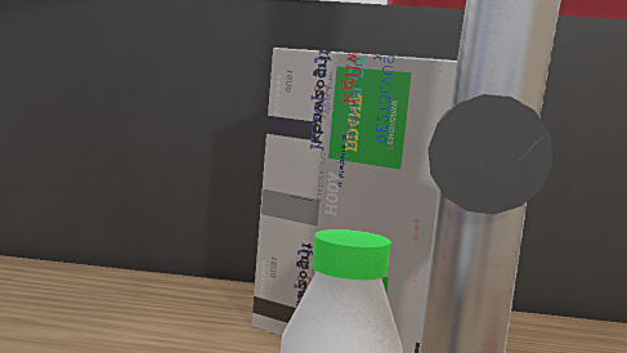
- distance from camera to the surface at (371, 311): 13.1 inches
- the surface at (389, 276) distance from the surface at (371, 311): 10.4 inches
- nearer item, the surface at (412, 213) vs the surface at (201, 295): the surface at (412, 213)
